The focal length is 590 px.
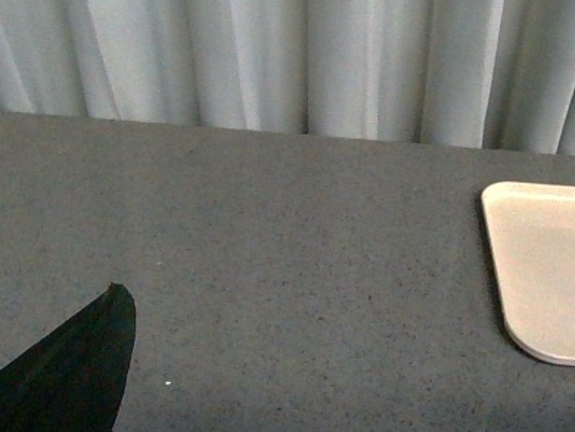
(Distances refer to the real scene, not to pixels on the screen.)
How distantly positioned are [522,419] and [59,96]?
24.90 inches

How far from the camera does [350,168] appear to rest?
620mm

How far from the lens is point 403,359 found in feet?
1.307

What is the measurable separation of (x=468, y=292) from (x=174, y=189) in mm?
297

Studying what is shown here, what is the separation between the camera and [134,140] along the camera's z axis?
683 millimetres

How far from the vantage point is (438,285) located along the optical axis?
1.510ft

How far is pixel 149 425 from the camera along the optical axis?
359mm

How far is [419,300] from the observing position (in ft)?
1.462

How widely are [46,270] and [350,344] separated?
0.251 m

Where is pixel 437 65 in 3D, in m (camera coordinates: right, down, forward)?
(0.159, -0.160, 0.613)

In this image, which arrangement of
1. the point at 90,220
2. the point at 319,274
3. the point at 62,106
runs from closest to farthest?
the point at 319,274
the point at 90,220
the point at 62,106

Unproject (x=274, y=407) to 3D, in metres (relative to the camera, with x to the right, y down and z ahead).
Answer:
(-0.007, 0.117, 0.368)

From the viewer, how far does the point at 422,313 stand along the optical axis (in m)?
0.435

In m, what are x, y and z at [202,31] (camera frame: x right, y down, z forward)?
(-0.091, -0.199, 0.628)

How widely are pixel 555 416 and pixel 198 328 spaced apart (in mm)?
240

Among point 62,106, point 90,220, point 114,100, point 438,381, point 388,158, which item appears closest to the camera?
point 438,381

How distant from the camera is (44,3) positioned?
2.158 ft

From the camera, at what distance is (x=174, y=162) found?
0.636m

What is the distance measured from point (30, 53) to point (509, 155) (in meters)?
0.570

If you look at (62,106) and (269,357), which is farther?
(62,106)

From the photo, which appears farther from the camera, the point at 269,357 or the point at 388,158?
the point at 388,158

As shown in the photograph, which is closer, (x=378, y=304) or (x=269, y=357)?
(x=269, y=357)

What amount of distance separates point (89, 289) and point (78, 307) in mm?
19
